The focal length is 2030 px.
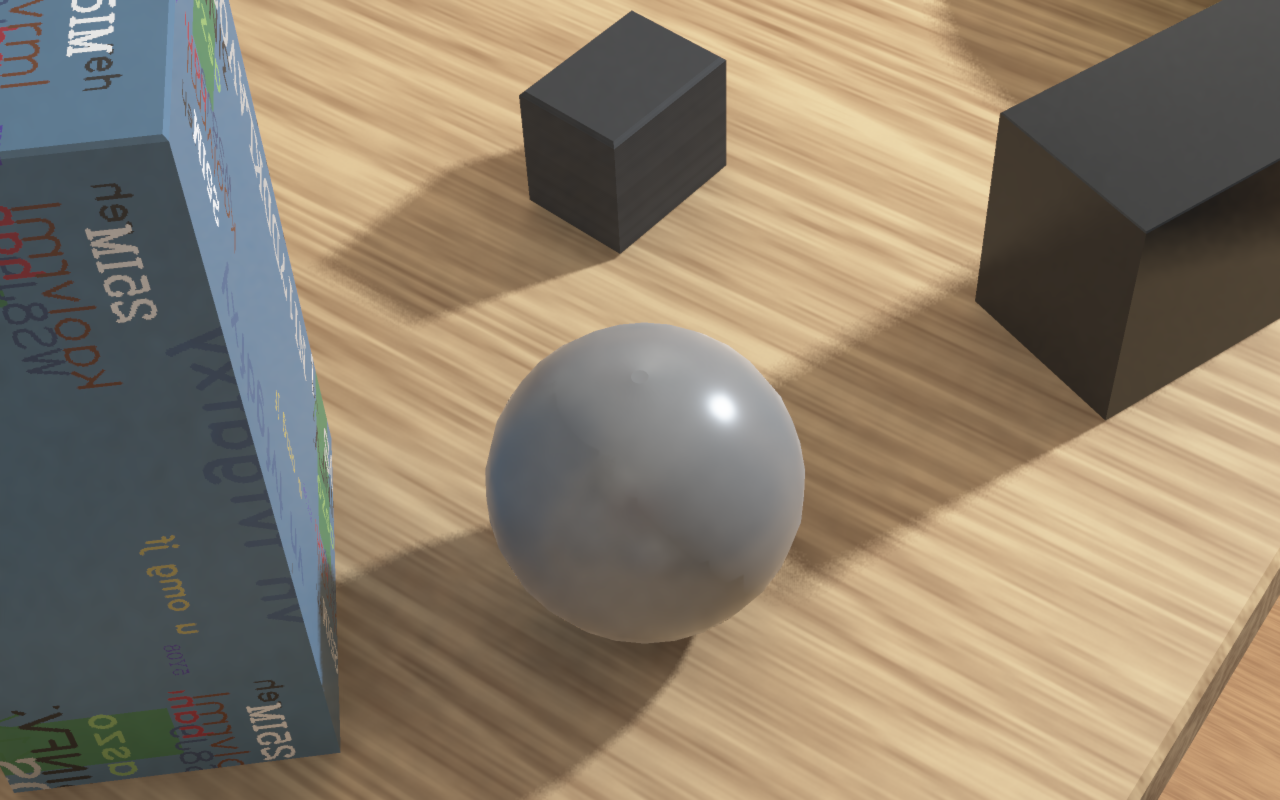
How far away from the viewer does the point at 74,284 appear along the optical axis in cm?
31.2

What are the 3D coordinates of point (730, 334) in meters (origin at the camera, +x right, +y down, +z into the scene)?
(0.022, -0.016, 0.496)

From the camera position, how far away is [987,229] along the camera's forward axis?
1.575ft

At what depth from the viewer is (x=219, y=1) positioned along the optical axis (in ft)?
1.20

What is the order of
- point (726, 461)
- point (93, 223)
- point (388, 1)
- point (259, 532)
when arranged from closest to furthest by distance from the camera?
1. point (93, 223)
2. point (259, 532)
3. point (726, 461)
4. point (388, 1)

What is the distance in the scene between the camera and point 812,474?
46.7 centimetres

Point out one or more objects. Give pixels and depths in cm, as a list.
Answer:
- ball [645,482]: 39.1 cm

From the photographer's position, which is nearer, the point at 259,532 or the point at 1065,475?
the point at 259,532

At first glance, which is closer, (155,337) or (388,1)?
(155,337)

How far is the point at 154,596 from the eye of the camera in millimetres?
374

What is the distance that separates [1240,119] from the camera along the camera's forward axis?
1.473 feet

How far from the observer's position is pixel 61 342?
0.32 m

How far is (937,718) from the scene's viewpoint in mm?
423

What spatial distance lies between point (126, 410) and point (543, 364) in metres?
0.10

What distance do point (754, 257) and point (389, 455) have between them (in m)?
0.11

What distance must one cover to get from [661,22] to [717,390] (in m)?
0.20

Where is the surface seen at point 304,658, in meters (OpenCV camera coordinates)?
(-0.065, 0.050, 0.395)
